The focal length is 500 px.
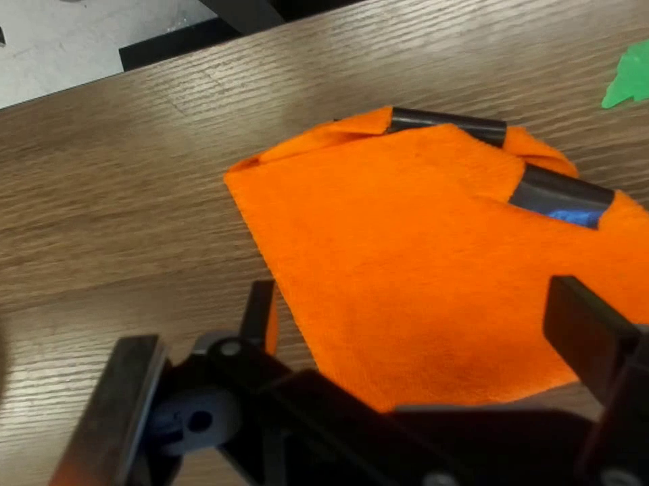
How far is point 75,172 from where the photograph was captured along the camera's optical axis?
0.270 metres

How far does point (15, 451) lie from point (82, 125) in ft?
0.667

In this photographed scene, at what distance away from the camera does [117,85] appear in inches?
10.21

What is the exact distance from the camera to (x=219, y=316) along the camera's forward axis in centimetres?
26.7

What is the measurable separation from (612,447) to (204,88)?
0.234m

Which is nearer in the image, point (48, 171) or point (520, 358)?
point (520, 358)

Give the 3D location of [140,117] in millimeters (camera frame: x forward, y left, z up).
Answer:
(260, 96, 66)

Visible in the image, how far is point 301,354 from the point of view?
262 millimetres

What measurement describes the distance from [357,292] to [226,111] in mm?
114

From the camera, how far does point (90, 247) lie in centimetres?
27.4

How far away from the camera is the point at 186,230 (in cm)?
26.3

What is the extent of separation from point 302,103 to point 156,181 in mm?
88

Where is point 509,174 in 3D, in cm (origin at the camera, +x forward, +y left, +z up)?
(21.8, -8.1, 3.0)

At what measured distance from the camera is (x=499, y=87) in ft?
0.756

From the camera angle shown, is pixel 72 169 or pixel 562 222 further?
pixel 72 169

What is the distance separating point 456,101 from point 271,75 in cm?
9.1

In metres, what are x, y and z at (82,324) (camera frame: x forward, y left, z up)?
(0.282, 0.137, -0.046)

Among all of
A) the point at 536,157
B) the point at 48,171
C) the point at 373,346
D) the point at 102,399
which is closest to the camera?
the point at 102,399

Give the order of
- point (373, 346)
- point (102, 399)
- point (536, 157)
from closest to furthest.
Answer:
point (102, 399) < point (536, 157) < point (373, 346)

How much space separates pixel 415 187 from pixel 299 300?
0.262ft

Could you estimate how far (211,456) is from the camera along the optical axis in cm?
28.0

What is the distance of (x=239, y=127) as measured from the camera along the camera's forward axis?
0.252m

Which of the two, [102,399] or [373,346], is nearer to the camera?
[102,399]
